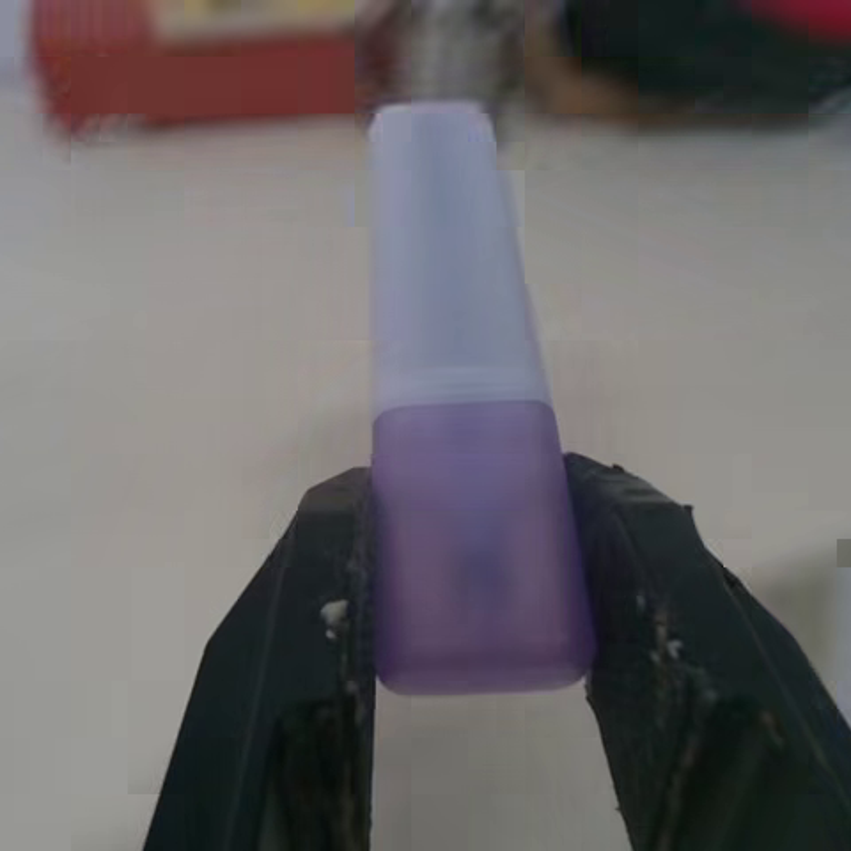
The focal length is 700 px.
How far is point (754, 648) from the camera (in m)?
0.063
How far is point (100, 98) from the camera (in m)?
0.418
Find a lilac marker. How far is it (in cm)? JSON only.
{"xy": [479, 580], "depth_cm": 8.4}
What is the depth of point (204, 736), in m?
0.059
